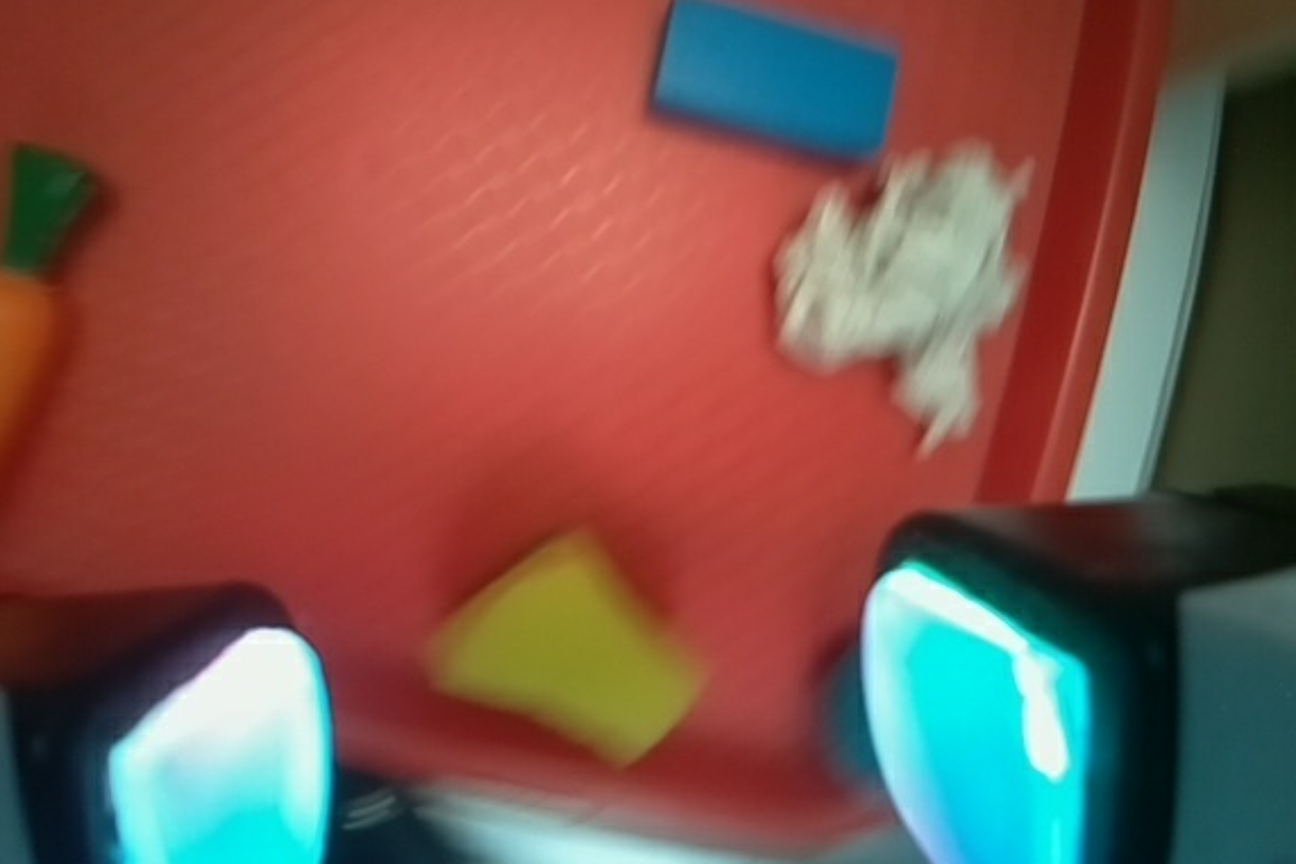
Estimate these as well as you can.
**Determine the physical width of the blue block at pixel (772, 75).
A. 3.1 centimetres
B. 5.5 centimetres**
A.

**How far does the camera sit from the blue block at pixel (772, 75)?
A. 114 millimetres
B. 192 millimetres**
B.

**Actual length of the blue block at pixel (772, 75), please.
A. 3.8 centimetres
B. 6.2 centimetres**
B.

